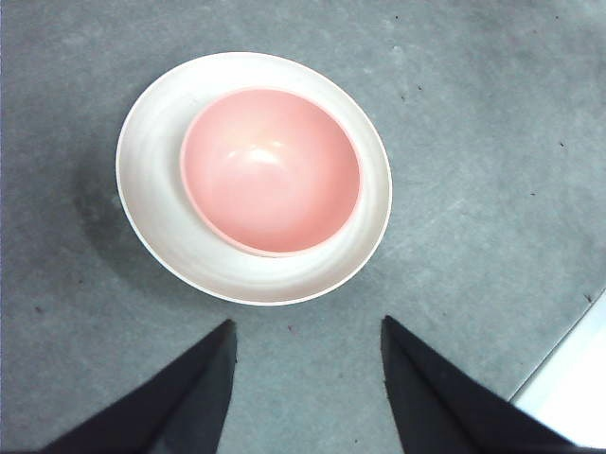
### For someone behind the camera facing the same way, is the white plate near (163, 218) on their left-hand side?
Yes.

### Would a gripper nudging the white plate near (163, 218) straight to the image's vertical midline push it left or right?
Right.

